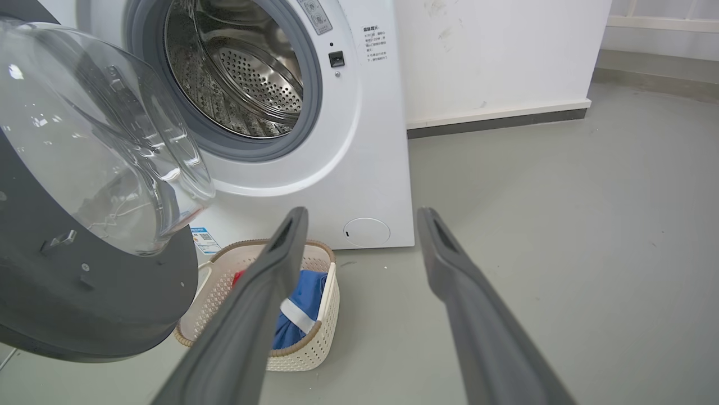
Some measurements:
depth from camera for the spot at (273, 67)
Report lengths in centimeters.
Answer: 81.0 centimeters
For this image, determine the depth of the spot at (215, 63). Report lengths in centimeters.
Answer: 81.9 centimeters
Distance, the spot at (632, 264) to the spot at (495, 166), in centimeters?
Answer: 43.9 centimeters
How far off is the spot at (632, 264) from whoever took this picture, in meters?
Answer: 0.575 meters
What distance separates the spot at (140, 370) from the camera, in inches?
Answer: 23.7 inches
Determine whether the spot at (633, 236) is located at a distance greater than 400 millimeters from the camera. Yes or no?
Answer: yes
